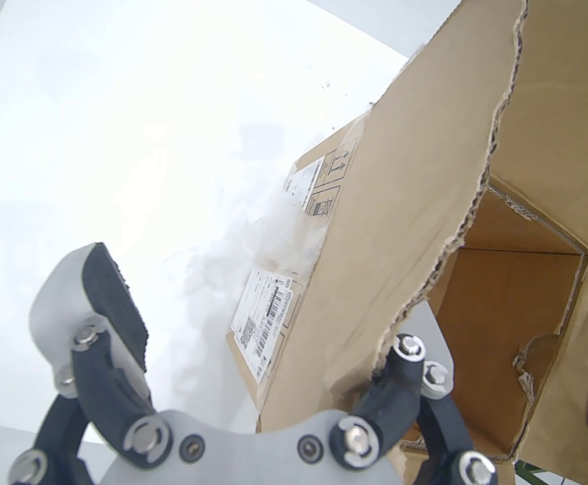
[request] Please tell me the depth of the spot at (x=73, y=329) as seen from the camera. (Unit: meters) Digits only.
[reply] 0.073
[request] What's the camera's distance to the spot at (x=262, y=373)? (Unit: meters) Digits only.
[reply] 0.207
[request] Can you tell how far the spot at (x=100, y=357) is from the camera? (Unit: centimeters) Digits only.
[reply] 6.8
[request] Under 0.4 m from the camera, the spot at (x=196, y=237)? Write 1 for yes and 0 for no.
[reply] 1
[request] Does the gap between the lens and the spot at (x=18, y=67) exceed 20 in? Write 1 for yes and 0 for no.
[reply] 0
